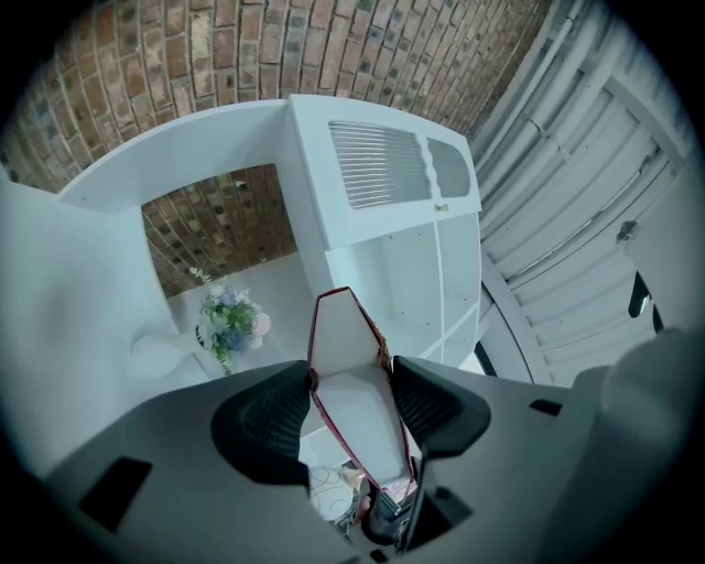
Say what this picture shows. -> A wide-angle view shows a gripper with dark fingers holding a pale, red-edged object in front of a white cabinet and a brick wall.
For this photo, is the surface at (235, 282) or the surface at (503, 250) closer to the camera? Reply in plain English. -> The surface at (235, 282) is in front.
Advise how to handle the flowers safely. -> Hold them gently by the stems or their container so the petals and leaves aren't crushed.
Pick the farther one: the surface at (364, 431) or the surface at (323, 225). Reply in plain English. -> It would be the surface at (323, 225).
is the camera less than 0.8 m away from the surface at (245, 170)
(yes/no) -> Yes.
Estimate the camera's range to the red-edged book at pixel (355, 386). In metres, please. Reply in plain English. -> 0.084 m or so.
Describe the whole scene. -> A white shelving unit with ribbed glass panels in its upper door stands against a brick wall, with a bunch of pale flowers and greenery on its left side. Two dark gripper fingers hold a flat, pale object with red edges, and some small cluttered items are visible below it. White panelling and pipes run along the right side.
